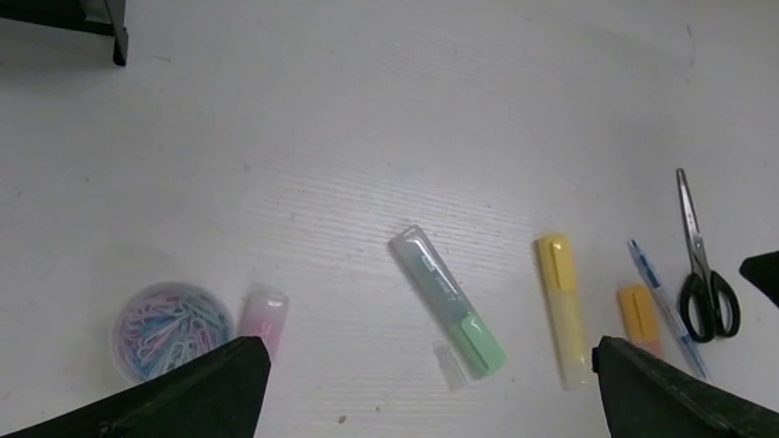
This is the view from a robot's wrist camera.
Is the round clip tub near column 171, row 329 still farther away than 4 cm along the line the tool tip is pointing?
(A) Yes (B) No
(A)
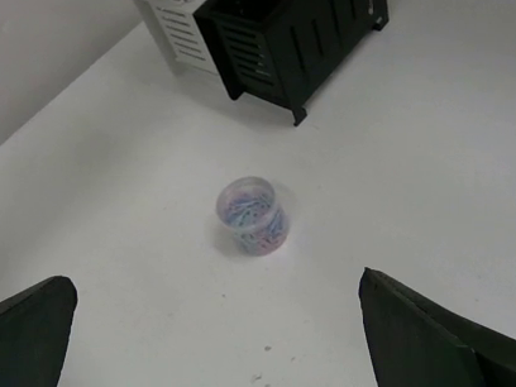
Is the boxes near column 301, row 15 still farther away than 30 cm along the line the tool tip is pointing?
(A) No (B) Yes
(B)
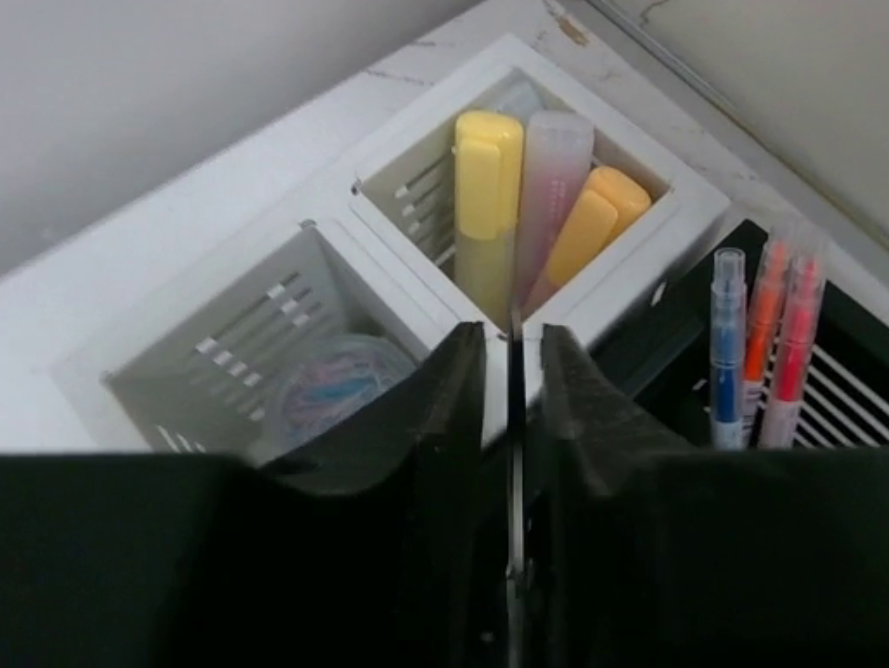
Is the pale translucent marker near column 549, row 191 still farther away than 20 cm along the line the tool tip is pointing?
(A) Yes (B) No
(B)
